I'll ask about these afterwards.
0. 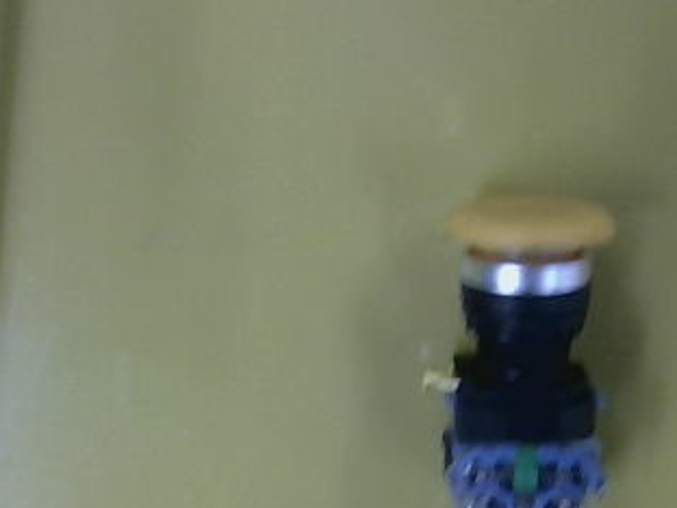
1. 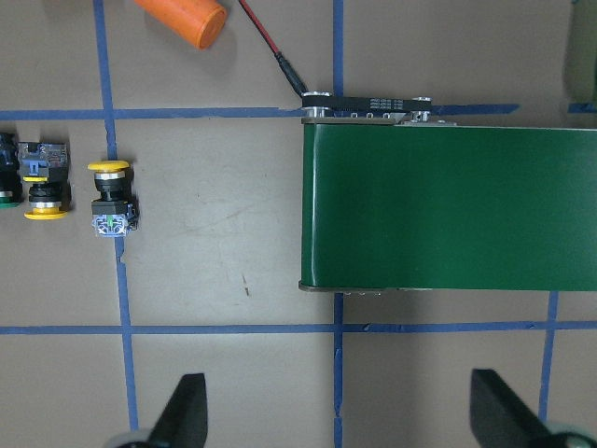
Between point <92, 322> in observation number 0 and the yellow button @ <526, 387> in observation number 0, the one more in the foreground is the yellow button @ <526, 387> in observation number 0.
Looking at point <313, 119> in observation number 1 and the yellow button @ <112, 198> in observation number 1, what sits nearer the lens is point <313, 119> in observation number 1.
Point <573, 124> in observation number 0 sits 24.4 cm from the camera.
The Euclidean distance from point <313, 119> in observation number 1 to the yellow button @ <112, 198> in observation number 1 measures 22.1 cm.
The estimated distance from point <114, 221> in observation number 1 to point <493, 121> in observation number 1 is 40.4 cm.
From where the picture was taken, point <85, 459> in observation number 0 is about 27.1 cm away.
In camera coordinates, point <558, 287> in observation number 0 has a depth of 21.9 cm.
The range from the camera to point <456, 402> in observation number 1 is 50.5 cm.
